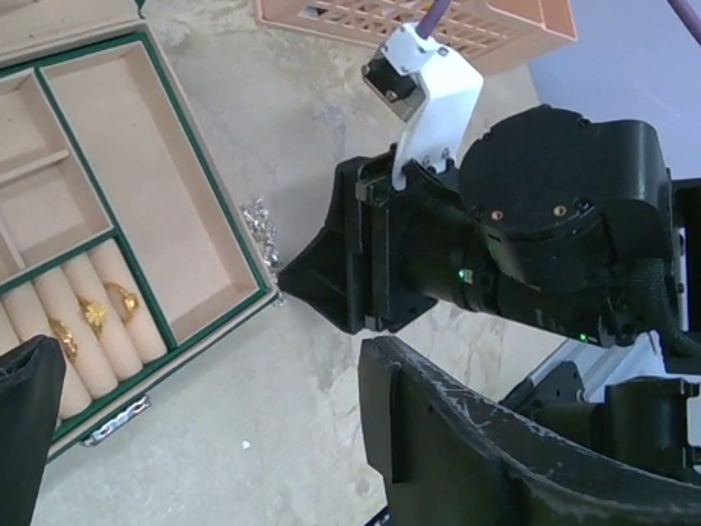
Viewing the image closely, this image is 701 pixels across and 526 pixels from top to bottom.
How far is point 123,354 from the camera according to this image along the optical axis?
0.967 feet

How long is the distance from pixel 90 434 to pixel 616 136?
0.25 meters

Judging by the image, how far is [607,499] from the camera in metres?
0.07

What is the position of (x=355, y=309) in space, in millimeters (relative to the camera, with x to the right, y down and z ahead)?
(1, 26, 380)

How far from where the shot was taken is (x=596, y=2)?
2.445 feet

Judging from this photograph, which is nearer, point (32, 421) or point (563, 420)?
point (32, 421)

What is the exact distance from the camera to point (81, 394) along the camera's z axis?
0.911 feet

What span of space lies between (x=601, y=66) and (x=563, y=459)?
0.76 m

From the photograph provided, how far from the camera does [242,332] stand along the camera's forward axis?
417 mm

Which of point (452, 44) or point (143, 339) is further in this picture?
point (452, 44)

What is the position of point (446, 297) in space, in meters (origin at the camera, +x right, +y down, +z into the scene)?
(0.048, 0.018, 0.353)

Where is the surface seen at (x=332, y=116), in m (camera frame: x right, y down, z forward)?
(-0.016, -0.115, 0.513)

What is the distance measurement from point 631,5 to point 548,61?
103mm

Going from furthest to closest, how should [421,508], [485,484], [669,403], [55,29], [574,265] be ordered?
[669,403]
[55,29]
[574,265]
[421,508]
[485,484]

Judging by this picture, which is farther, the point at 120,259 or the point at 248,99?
the point at 248,99

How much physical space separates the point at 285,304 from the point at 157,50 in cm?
19.1

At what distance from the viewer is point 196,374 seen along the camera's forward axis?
38.7 centimetres

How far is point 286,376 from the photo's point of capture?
1.437 ft

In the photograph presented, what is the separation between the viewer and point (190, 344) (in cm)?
32.1

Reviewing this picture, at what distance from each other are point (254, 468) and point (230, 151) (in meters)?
0.21

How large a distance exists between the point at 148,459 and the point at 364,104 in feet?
1.08

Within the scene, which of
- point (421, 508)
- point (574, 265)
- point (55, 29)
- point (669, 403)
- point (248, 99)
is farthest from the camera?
point (669, 403)

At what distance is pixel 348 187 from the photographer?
357mm
